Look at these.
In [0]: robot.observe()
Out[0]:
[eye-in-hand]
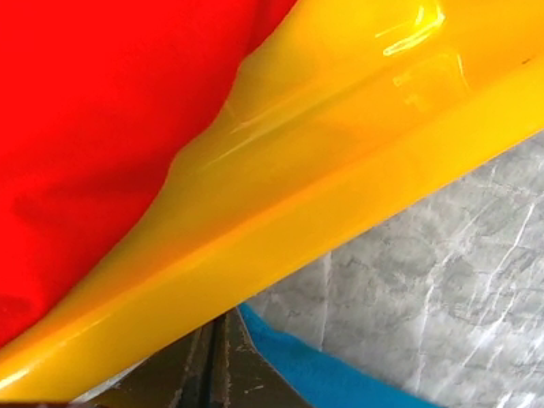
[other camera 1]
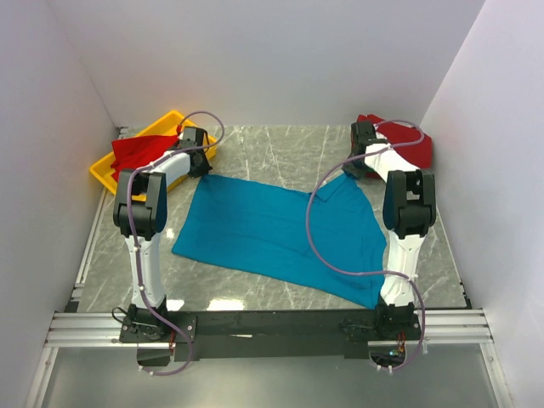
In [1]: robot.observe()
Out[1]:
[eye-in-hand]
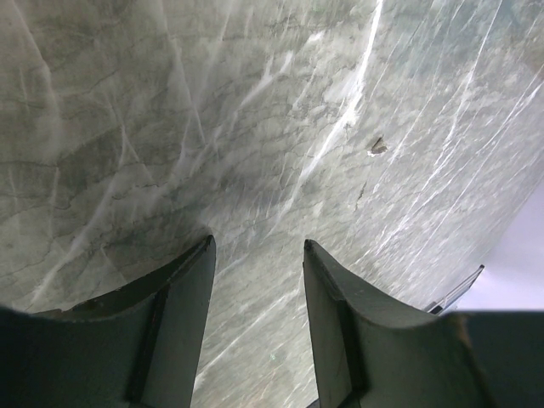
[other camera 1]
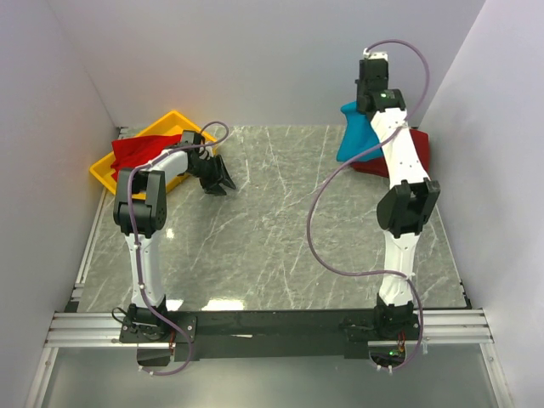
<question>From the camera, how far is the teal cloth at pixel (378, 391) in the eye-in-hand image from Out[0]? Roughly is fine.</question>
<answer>Roughly 6 inches.</answer>
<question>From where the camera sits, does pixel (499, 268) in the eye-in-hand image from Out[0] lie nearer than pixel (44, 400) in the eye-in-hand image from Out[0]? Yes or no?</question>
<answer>No.</answer>
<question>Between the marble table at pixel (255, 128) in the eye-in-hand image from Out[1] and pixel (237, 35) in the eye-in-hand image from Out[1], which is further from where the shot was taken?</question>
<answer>Probably the marble table at pixel (255, 128) in the eye-in-hand image from Out[1].</answer>
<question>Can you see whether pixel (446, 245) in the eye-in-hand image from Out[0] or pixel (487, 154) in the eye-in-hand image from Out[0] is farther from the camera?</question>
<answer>I think pixel (446, 245) in the eye-in-hand image from Out[0].</answer>
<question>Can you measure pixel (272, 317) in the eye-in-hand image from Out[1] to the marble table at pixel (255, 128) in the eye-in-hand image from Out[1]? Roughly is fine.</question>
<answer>That's roughly 6 inches.</answer>
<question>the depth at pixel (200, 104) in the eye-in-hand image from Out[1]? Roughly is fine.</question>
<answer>It's 4 inches away.</answer>
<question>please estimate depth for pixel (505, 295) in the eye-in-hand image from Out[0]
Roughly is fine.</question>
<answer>Estimated at 7 inches.</answer>
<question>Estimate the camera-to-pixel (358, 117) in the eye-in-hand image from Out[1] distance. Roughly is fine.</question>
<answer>Depth: 7 inches.</answer>
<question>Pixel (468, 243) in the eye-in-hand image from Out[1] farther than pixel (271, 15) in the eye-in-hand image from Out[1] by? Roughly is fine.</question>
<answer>About 16 inches.</answer>
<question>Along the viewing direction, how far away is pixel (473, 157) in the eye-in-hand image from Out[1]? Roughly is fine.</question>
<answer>Maybe 12 inches.</answer>
